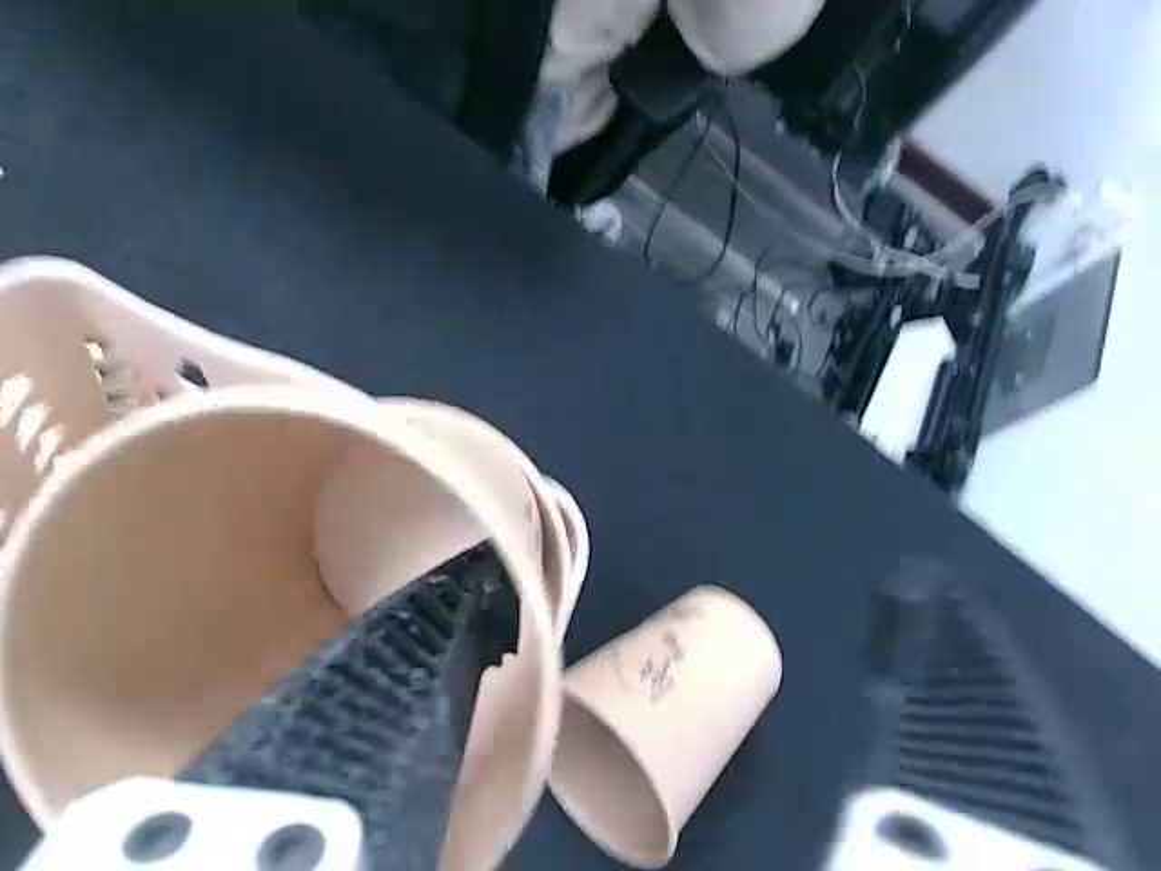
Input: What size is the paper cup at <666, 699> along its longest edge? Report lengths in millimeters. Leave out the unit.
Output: 108
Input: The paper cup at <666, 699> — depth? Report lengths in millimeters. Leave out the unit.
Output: 286
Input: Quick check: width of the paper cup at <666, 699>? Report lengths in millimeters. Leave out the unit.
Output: 66
